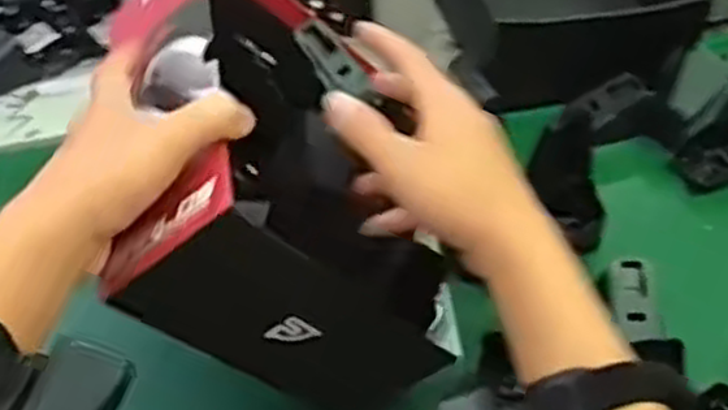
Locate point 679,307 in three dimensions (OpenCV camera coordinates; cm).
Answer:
(22.1, 7.2, 65.6)

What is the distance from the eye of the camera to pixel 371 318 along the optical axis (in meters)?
0.538

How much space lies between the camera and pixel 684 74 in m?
0.714

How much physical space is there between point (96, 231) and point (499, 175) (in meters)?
0.190

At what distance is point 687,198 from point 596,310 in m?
0.336

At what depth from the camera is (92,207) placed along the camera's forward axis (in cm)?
43.6

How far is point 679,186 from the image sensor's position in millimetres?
726

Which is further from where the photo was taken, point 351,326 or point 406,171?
point 351,326

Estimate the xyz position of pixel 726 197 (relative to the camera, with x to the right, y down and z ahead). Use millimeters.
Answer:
(276, -6, 714)

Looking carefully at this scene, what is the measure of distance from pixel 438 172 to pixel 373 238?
0.079m

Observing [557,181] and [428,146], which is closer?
[428,146]

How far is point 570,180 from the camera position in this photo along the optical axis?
64.7 centimetres

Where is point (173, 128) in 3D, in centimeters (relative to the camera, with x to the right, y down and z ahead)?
(-8.8, -3.6, 45.0)

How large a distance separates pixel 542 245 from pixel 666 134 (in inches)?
12.80

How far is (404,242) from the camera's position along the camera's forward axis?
0.537 m

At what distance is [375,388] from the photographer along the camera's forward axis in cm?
56.1

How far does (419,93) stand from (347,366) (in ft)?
0.545

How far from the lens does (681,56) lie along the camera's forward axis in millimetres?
719

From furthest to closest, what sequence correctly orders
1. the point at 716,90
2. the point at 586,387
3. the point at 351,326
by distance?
the point at 716,90 > the point at 351,326 > the point at 586,387

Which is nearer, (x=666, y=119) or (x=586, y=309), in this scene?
(x=586, y=309)

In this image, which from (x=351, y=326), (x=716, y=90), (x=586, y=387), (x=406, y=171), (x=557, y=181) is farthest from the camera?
(x=716, y=90)

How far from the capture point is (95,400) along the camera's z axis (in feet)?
1.245

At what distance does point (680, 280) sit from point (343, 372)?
27.0cm
